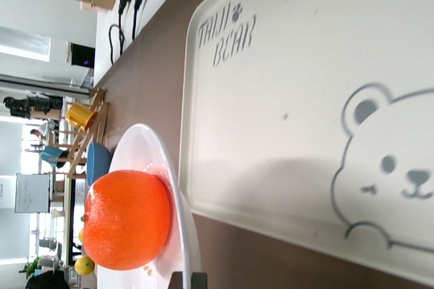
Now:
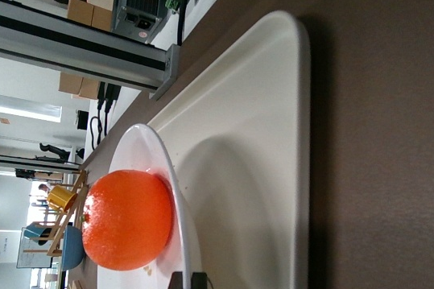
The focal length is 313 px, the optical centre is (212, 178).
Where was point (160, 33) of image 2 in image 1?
out of view
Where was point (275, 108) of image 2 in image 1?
out of view
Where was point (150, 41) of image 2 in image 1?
out of view
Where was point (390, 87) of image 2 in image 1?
out of view
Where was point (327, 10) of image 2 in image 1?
out of view
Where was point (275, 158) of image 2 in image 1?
out of view
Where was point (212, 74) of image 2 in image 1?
out of view
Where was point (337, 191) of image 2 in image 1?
out of view
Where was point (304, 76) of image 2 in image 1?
out of view
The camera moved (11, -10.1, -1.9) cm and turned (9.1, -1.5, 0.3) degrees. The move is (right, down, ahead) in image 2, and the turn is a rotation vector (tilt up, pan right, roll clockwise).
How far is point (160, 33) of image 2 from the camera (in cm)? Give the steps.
In image 1: out of view, so can't triangulate
Depth ≈ 44.9 cm
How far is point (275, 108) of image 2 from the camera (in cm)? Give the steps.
In image 1: out of view, so can't triangulate
Depth ≈ 17.4 cm
